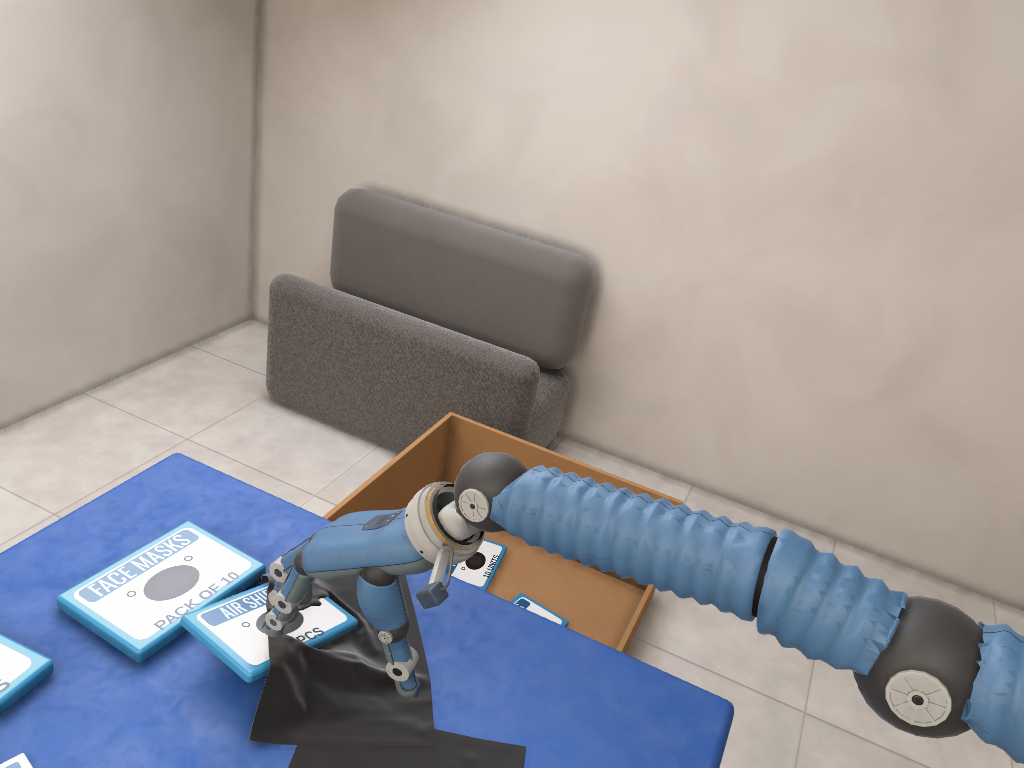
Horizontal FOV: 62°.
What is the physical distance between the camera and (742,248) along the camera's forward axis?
263.5cm

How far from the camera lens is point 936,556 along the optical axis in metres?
2.73

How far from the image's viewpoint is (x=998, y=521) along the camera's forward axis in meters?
2.61

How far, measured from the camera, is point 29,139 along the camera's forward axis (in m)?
2.38

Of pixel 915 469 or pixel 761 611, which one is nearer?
pixel 761 611

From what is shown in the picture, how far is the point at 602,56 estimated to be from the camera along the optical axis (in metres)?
2.60

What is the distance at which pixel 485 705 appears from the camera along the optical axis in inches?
42.90

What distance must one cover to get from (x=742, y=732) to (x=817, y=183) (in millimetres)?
1529

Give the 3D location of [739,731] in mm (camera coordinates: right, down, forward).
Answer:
(552, 843, 2056)

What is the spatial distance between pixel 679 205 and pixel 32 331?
2.04 m

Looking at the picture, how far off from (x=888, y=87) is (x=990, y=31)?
26.2 centimetres

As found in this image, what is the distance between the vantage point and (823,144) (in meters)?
2.43

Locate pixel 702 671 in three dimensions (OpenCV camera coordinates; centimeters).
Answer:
(49.8, 75.1, 221.3)

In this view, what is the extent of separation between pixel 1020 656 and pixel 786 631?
169 mm

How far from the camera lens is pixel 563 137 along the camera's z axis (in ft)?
9.00

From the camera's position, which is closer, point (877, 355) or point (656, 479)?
point (877, 355)

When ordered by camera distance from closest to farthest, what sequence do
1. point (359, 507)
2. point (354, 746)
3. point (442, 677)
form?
1. point (354, 746)
2. point (442, 677)
3. point (359, 507)

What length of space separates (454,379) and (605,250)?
67.5 centimetres

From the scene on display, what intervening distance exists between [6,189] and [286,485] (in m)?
1.15

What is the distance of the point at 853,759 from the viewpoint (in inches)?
80.28

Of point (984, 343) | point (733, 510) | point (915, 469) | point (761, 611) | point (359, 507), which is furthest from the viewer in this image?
point (733, 510)

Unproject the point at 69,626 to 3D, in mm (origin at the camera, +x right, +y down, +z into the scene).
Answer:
(-569, 312, 1090)

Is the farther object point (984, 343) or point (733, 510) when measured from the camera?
point (733, 510)
